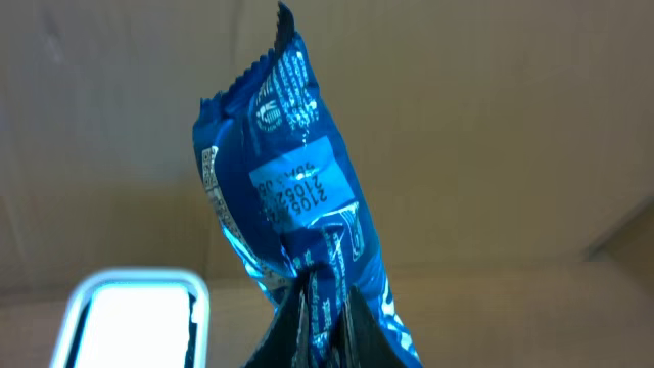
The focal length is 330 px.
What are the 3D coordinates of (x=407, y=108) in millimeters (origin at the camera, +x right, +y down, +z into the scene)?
(71, -63, 284)

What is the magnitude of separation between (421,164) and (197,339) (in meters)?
0.25

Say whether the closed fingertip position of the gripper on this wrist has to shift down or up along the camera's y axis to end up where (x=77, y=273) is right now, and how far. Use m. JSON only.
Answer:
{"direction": "down", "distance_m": 0.046}

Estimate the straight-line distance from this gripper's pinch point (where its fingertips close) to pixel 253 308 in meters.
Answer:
0.28

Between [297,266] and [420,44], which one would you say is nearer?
[297,266]

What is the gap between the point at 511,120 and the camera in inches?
12.88

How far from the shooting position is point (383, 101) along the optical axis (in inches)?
10.75

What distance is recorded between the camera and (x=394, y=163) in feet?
1.05

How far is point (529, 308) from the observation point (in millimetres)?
447

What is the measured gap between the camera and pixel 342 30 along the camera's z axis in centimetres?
22.8

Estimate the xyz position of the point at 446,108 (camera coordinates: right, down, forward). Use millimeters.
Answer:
(109, -66, 296)

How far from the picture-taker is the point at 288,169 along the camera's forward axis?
0.08 m

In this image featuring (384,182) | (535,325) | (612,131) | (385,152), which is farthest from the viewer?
(535,325)

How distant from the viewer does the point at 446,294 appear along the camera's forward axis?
1.398 ft

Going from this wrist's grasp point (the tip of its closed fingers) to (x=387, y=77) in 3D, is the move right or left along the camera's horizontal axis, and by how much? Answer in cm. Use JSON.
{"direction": "right", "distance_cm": 5.0}

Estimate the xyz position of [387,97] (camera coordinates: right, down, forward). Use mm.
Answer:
(52, -70, 272)

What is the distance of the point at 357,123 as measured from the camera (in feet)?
0.92

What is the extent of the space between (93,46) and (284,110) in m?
0.18

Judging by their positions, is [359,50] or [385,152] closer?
[359,50]

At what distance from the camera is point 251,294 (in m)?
0.35

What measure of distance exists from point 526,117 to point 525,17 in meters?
0.10

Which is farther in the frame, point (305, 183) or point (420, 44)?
point (420, 44)

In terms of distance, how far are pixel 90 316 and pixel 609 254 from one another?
2.524 feet

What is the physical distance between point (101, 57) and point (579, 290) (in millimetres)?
653

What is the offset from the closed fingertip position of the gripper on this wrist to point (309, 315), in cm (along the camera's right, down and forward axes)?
(-0.3, -0.3, -1.6)

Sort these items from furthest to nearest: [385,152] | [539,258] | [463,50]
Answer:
[539,258]
[385,152]
[463,50]

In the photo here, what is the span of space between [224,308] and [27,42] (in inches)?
10.35
